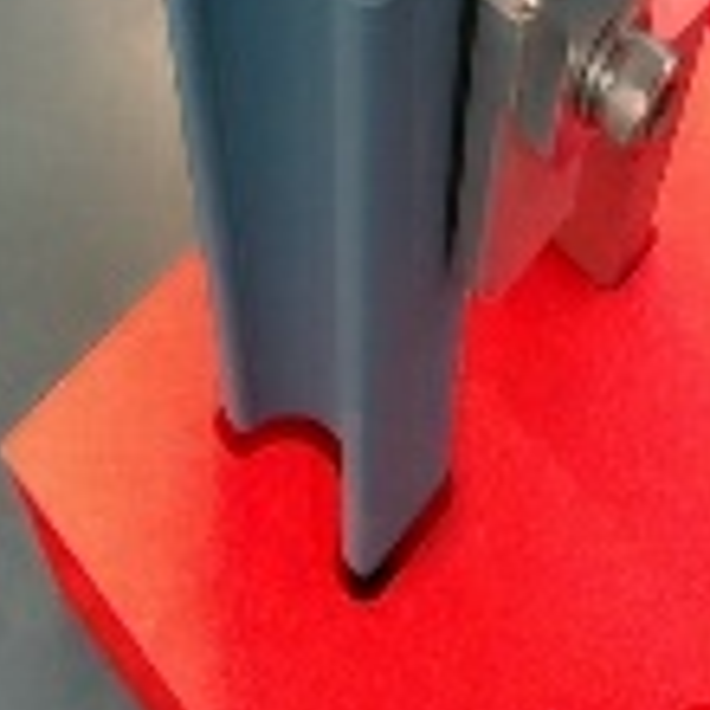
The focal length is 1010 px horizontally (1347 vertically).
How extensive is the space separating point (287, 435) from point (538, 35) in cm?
9.8

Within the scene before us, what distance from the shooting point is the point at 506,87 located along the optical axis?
0.112m

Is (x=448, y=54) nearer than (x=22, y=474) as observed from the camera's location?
Yes

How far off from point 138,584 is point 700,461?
4.12 inches

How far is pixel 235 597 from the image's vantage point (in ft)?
0.584

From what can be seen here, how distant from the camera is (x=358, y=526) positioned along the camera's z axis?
170mm

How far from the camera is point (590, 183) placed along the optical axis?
19.1 cm

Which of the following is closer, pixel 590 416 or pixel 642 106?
pixel 642 106

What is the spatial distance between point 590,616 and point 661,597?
1.3cm

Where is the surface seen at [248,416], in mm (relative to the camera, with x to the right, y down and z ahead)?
(-20, 8, 186)

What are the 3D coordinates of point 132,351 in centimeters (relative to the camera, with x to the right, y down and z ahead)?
(-4.4, -0.1, 19.9)

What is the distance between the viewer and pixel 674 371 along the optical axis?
19.8cm

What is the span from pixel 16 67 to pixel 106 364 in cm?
13.4

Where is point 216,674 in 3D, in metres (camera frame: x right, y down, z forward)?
(-0.024, 0.041, 0.172)

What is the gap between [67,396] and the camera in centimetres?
19.5

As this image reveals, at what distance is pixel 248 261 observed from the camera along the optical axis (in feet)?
0.550

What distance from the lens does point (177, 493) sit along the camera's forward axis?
0.612 ft

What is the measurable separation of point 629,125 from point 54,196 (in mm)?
203

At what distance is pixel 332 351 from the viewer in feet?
0.566

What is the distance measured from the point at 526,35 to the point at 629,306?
0.345 feet
